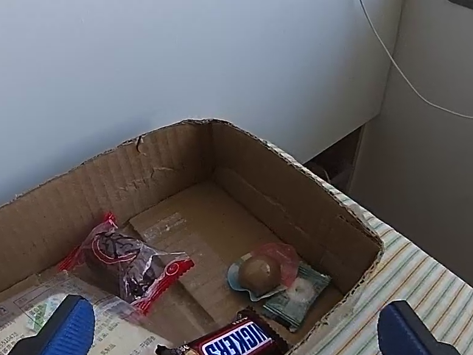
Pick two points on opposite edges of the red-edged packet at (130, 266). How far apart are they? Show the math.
Real span: about 6.0 cm
Opposite edges: (84, 240), (168, 287)
Span in the image = sqrt((168 - 84)^2 + (287 - 240)^2) = 96 px
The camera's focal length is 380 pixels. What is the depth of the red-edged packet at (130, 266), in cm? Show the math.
Depth = focal length * real span / span in the image = 380 * 6.0 / 96 = 23.8 cm
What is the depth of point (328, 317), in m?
0.158
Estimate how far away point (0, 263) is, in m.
0.219
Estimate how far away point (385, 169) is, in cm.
66.2
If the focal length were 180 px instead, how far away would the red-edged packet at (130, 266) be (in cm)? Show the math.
Depth = focal length * real span / span in the image = 180 * 6.0 / 96 = 11.2 cm
